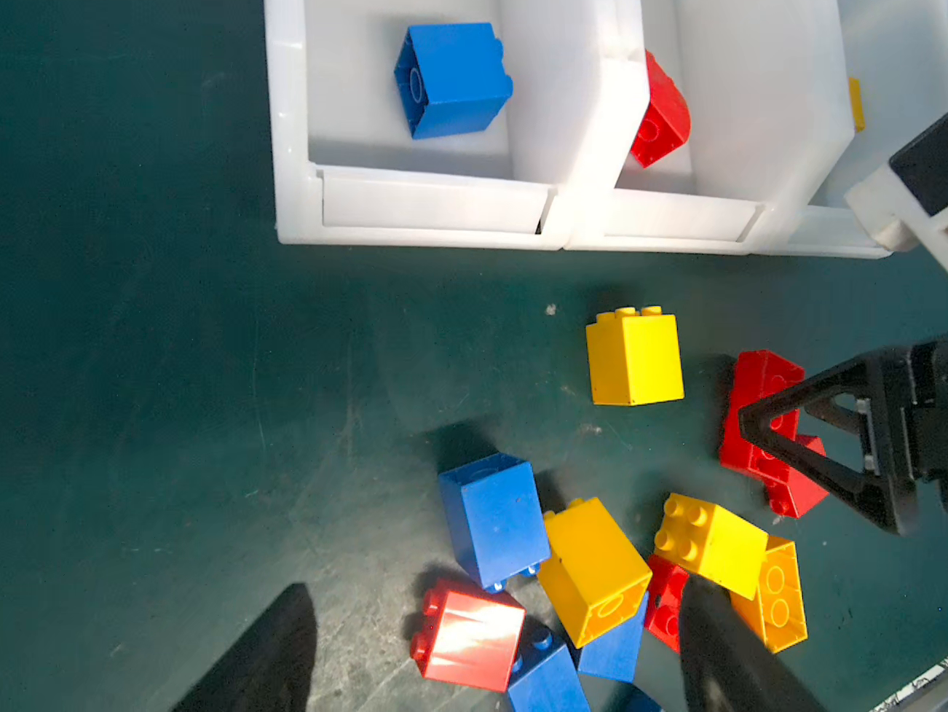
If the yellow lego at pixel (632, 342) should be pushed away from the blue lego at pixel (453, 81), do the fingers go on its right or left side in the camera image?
left
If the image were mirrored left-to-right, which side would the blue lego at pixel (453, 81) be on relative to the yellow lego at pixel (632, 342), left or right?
right
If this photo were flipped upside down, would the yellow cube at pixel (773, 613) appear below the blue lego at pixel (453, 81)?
no
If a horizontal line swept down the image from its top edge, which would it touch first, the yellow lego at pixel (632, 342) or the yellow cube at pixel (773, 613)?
the yellow lego
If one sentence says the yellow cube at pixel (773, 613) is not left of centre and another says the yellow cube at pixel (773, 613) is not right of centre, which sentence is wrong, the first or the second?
the second
